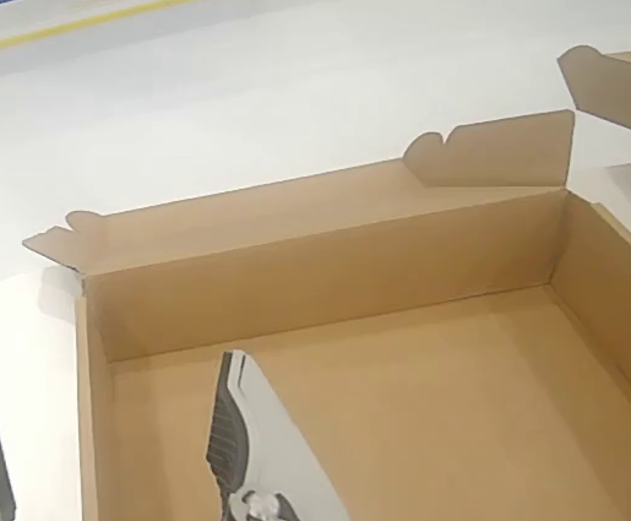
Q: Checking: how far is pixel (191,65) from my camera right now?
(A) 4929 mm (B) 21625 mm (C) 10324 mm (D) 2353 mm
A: D
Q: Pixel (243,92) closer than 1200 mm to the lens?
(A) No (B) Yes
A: A
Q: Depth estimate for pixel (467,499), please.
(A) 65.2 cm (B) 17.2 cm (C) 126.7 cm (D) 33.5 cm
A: D
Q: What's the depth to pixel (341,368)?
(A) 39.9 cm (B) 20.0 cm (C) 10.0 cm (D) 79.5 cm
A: A
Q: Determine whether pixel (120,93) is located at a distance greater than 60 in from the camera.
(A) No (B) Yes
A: B
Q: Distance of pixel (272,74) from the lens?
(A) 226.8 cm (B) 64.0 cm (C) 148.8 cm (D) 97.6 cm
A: A
